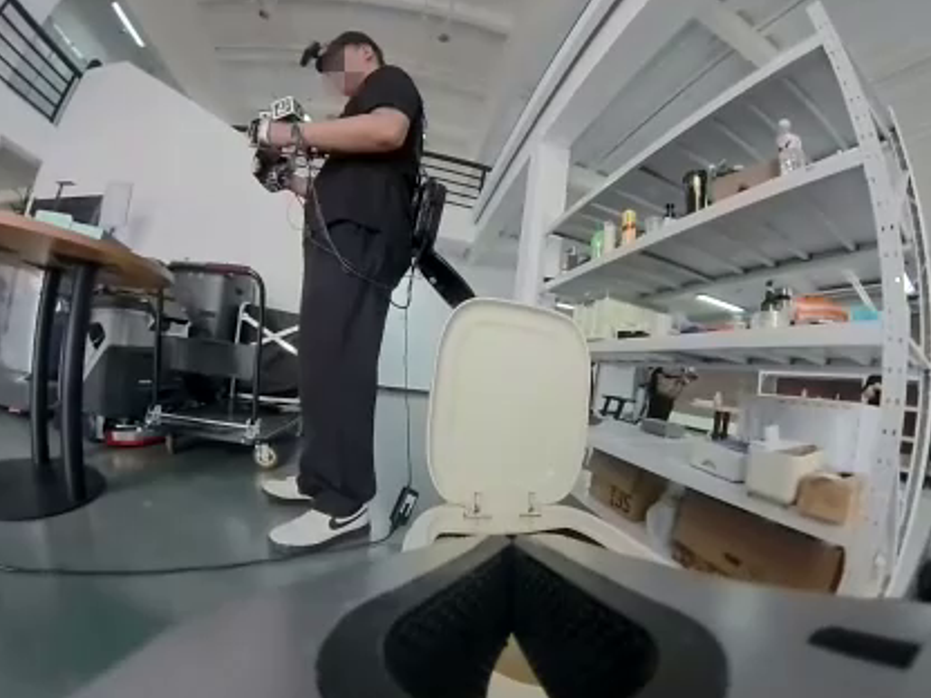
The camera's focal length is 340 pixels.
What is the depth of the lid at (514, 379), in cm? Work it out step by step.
Real size ≈ 23.1 cm
Endpoints: (495, 510), (525, 304)
Apparent size = √((525 − 495)² + (510 − 304)²) = 208 px
Depth = focal length × real size / apparent size = 340 × 23.1 / 208 = 37.8 cm
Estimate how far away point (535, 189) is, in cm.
215.6
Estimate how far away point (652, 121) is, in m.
1.996
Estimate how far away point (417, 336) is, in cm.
471.4
